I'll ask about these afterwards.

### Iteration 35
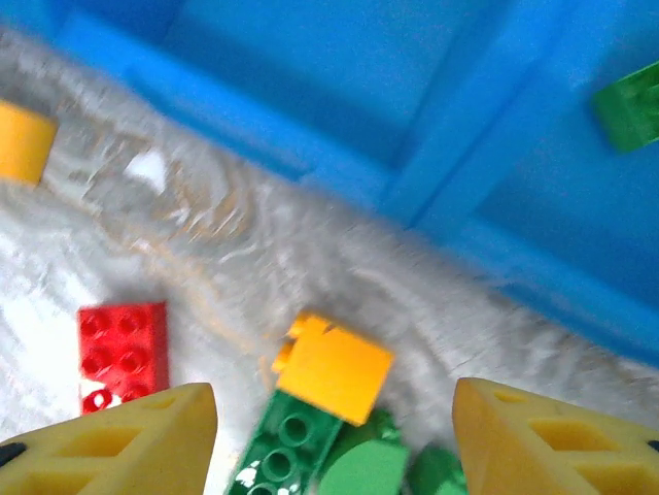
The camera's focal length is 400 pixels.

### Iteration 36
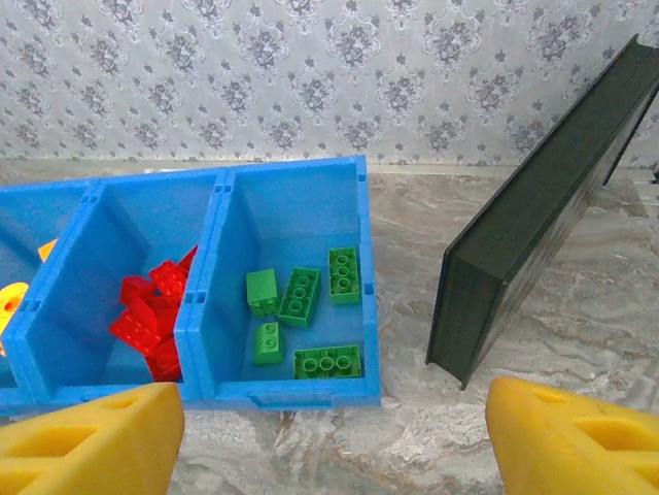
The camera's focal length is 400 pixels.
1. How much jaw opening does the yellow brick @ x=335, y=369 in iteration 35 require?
4cm.
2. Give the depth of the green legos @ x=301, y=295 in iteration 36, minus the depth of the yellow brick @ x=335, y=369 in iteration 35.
28cm.
